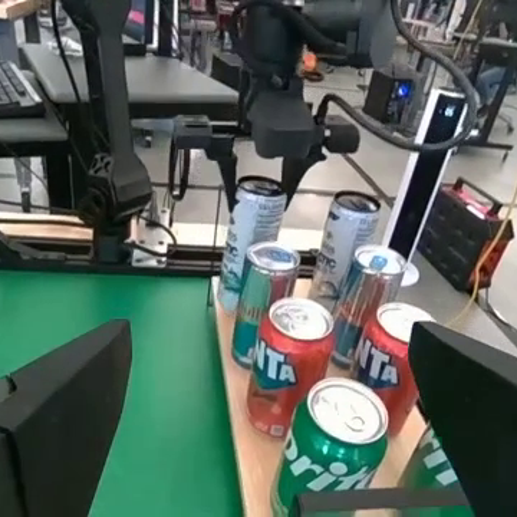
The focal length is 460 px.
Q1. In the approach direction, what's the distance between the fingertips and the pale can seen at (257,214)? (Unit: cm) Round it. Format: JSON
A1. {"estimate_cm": 38}

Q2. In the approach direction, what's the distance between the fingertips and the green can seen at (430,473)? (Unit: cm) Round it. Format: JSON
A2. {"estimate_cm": 16}

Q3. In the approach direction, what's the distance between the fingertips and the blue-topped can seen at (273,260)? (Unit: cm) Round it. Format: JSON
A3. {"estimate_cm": 32}

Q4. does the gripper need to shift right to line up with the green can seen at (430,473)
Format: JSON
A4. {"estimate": true}

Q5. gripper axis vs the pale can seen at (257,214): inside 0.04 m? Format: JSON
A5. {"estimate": false}

